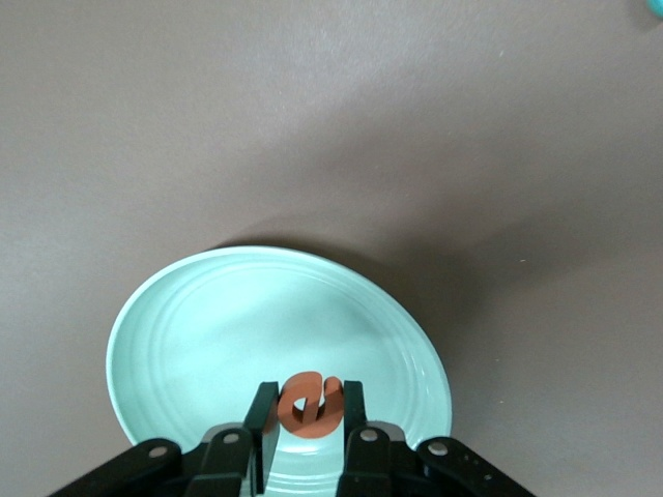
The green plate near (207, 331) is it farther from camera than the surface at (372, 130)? yes
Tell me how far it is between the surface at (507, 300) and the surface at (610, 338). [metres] ~0.060 m
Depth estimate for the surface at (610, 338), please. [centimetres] ~21.4 cm
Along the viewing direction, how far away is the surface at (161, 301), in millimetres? ~221 mm
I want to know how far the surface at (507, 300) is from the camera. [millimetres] ~213 mm
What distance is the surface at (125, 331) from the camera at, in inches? ~8.8 in
